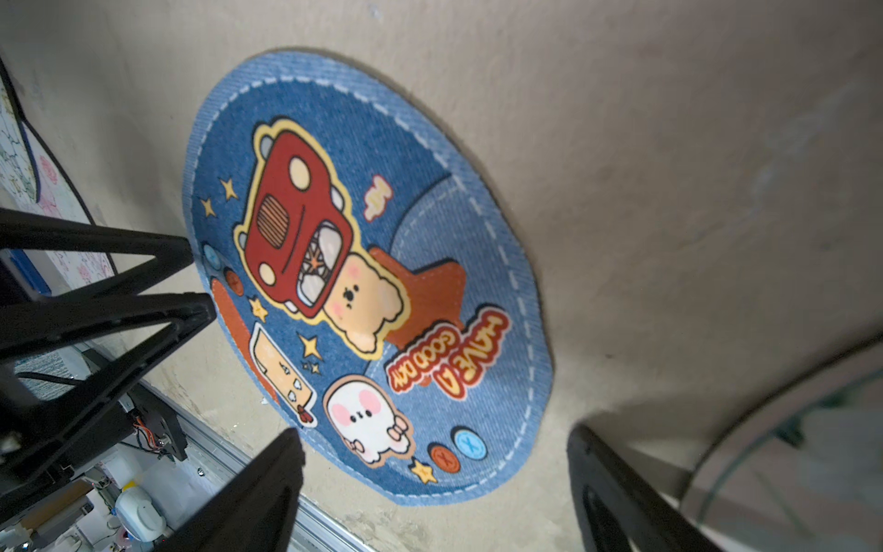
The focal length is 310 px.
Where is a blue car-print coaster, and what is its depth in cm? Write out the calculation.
Location: (363, 265)
Edge pixels: (242, 64), (489, 491)
Size in pixels = sqrt((489 - 242)**2 + (491 - 64)**2) = 493 px
Actual size ~ 16.9 cm
Depth = focal length * actual size / size in pixels = 310 * 16.9 / 493 = 10.6 cm
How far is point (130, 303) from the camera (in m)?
0.125
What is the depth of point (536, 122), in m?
0.069
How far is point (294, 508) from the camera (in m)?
0.090
